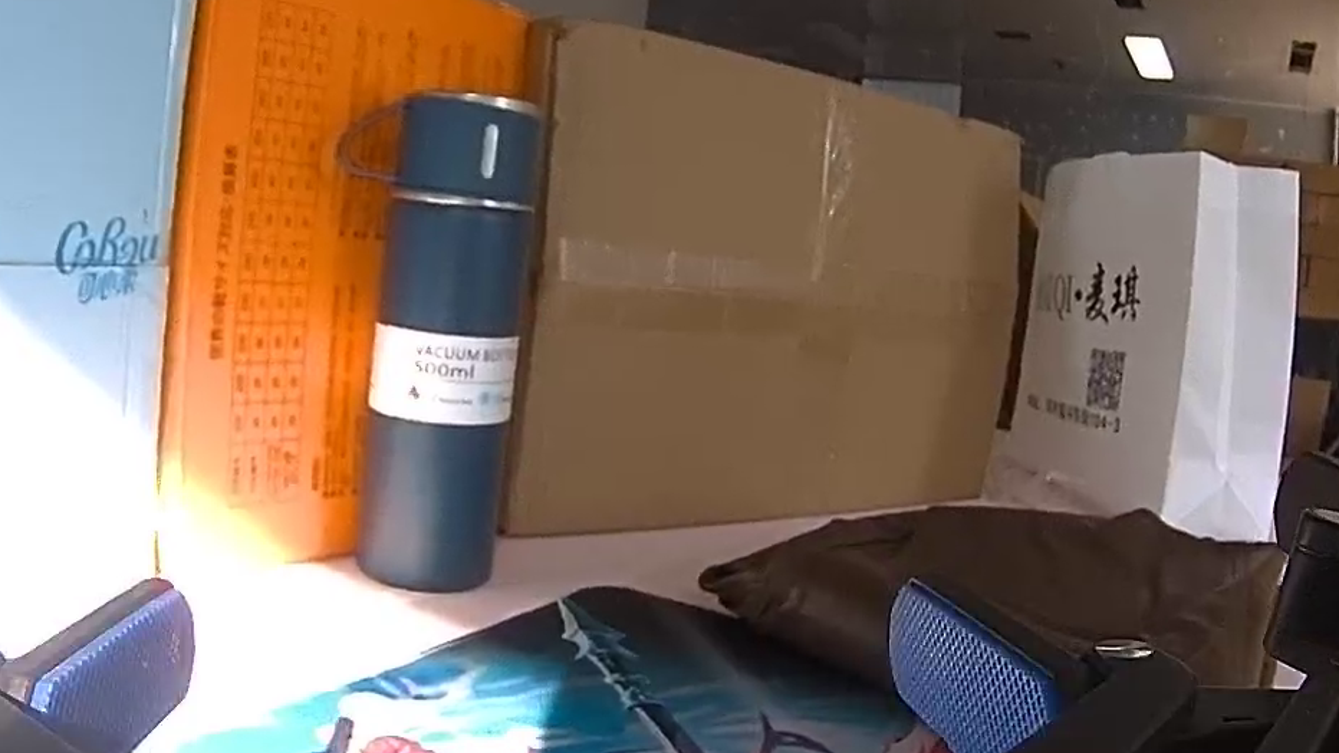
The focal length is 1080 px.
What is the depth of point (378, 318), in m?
0.474
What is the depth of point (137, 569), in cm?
41.8
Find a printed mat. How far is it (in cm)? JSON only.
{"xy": [543, 745], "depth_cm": 32.6}
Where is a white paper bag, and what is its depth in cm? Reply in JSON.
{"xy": [1161, 328], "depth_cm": 64.6}
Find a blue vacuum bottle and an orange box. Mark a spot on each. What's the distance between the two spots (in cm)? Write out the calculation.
Blue vacuum bottle: at (450, 342), depth ~ 46.0 cm
Orange box: at (313, 256), depth ~ 47.6 cm
Offset in the image plane ~ 7.4 cm
Depth offset = 47.6 - 46.0 = 1.6 cm
Distance = sqrt(offset in the image plane**2 + depth offset**2) = sqrt(7.4**2 + 1.6**2) = 7.6 cm
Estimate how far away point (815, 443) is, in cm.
66.1
